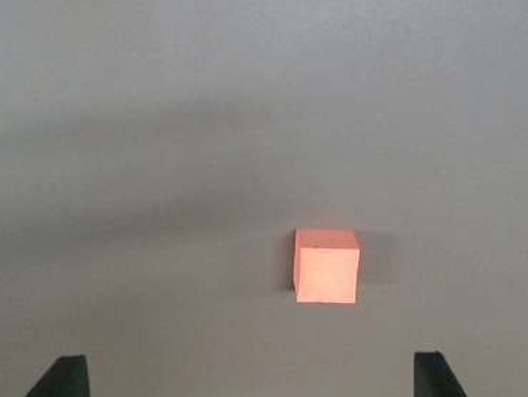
1. Relative to the hand, does the small matte orange foam cube fall on the left or right?
A: left B: right
B
